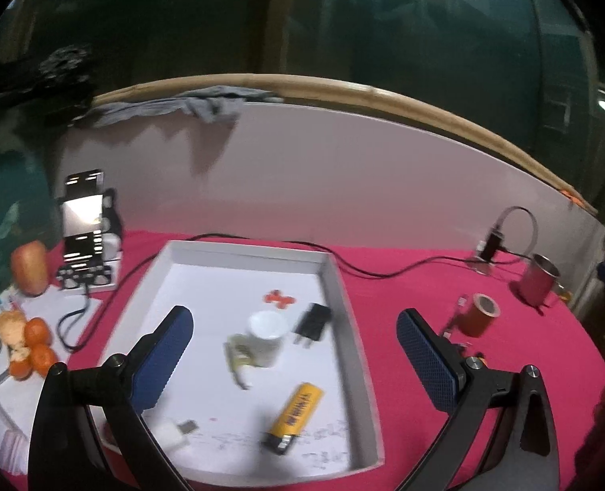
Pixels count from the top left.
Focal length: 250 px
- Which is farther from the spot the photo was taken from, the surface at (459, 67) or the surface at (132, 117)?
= surface at (459, 67)
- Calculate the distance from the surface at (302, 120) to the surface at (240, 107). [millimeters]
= 99
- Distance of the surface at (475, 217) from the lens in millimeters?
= 488
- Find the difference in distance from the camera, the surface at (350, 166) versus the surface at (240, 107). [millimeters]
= 79
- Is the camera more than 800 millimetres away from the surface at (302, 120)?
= no
